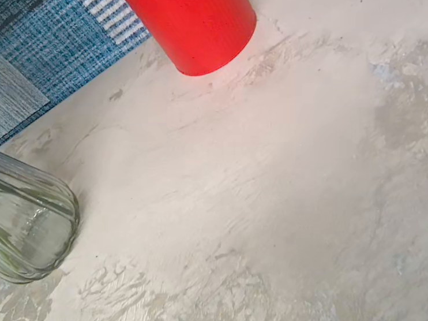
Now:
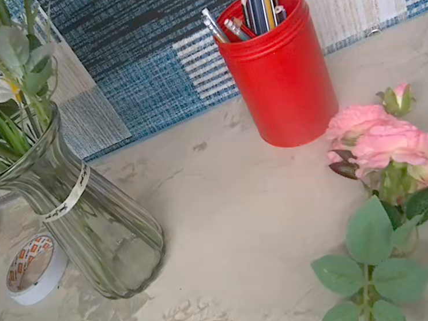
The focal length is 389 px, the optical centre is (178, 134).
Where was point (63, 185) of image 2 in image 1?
out of view
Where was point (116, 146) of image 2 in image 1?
[35, 117]
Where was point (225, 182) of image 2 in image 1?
[142, 127]
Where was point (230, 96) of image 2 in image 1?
[148, 36]
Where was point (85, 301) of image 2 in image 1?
out of view
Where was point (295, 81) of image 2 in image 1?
out of view
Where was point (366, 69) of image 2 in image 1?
out of view
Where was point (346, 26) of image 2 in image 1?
out of view
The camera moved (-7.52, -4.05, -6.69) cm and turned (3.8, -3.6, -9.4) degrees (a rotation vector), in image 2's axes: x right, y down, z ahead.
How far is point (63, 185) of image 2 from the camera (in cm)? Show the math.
Match in image 1: out of view, so can't triangulate
Depth by eye ≈ 36.9 cm
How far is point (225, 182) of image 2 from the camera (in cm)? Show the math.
Match in image 1: (142, 127)
Lens distortion: small
Corrected for the turn = (142, 127) rotated by (-3.8, 3.6, 9.4) degrees = (166, 149)
Parallax in x = 166 - 225 = -59 px
Pixels from centre = 166 - 178 = -12 px
Depth = (focal length × move right - pixels from centre × move ahead) / parallax = (389 × (-7.52) - (-12) × (-6.69)) / (-59) = (-2925.28 - 80.28) / (-59) = -3005.56 / (-59) = 50.9 cm
